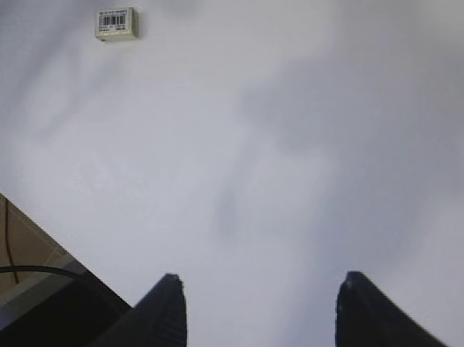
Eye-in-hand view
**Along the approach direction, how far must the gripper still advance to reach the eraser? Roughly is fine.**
I'd say 11 inches.

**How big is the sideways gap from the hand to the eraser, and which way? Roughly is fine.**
4 inches to the left.

